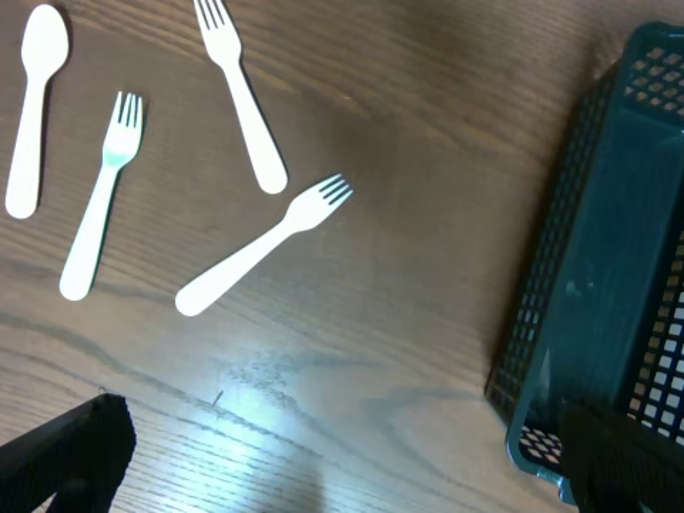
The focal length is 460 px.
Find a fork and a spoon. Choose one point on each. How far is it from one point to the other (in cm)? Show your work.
Fork: at (124, 133), depth ≈ 35.3 cm
Spoon: at (44, 44), depth ≈ 35.1 cm
Offset in the image plane ≈ 9.2 cm
Depth offset = 35.3 − 35.1 = 0.2 cm
Total distance = √(offset in the image plane² + depth offset²) = √(9.2² + 0.2²) = 9.2 cm
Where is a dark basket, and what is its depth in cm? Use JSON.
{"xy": [661, 244], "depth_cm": 37.1}
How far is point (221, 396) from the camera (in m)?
0.355
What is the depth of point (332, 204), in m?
0.359
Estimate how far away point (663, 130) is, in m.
0.375
